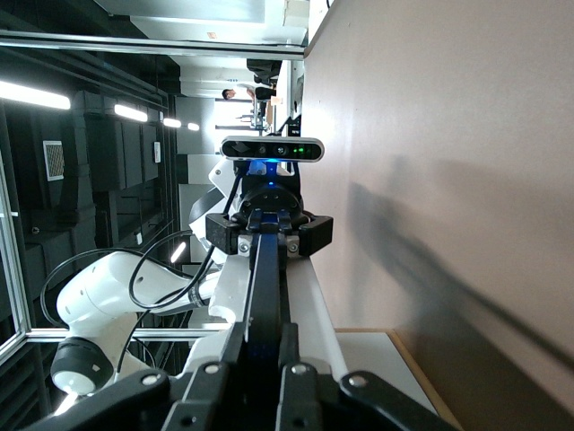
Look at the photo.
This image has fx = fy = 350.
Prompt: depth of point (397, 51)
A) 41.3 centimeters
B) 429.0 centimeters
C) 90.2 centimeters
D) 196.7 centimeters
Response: A

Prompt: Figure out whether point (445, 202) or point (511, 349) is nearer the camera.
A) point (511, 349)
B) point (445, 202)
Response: A

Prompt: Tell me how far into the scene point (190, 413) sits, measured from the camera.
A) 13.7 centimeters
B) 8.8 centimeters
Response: B

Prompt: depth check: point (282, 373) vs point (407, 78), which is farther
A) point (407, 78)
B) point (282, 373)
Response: A

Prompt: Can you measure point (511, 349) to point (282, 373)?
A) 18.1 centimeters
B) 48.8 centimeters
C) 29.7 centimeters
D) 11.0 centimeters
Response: A

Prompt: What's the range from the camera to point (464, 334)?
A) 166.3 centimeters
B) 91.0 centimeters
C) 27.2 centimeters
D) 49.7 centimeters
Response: C

